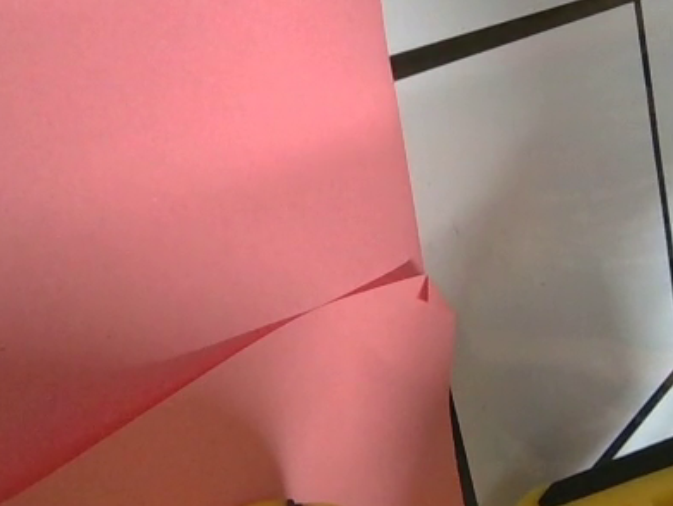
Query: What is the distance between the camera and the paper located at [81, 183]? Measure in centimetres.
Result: 7.5 cm.
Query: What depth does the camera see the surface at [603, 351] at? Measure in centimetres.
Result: 16.2 cm.
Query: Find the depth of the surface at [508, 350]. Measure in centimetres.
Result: 13.5 cm.
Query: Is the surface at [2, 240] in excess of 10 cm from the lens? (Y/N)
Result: N.
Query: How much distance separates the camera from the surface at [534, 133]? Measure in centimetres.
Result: 14.1 cm.
